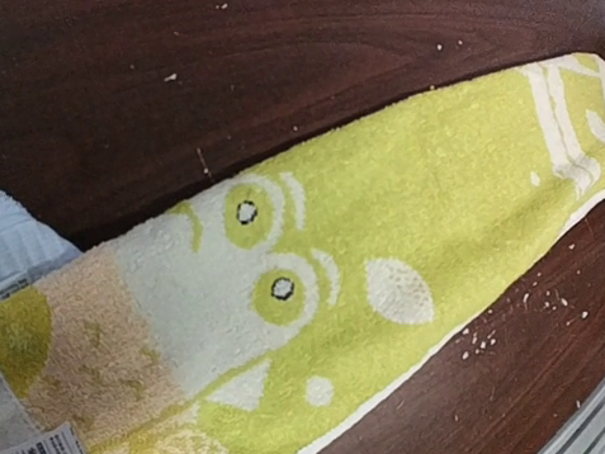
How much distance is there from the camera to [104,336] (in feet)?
0.443

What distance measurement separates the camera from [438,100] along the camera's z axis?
0.719 feet

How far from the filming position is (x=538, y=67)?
26.7cm

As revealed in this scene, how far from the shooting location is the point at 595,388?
0.885ft

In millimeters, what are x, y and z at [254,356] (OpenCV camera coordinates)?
(-19, 51, 162)

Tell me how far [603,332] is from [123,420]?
34.0 cm

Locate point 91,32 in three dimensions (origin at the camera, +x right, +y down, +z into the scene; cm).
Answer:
(-9.1, -8.8, 16.1)

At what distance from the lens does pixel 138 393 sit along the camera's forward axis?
139 millimetres

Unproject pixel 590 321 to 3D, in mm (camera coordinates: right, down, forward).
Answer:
(221, 67, 271)

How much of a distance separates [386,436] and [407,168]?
0.134m

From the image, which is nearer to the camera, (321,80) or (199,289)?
(199,289)

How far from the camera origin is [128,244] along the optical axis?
0.146 metres

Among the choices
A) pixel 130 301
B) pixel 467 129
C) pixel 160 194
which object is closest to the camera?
pixel 130 301

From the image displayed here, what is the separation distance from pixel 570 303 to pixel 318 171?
0.700 ft

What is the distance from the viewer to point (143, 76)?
0.551ft

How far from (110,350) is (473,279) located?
172 millimetres

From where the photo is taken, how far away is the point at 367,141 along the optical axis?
0.195 m

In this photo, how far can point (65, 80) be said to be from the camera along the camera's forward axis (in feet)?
0.506

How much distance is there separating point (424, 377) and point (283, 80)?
16.2 cm

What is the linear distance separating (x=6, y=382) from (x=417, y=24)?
271 mm

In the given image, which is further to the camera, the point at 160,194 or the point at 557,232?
the point at 557,232

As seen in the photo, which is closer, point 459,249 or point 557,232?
point 459,249

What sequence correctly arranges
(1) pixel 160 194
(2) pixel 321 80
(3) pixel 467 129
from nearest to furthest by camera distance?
(1) pixel 160 194 → (2) pixel 321 80 → (3) pixel 467 129
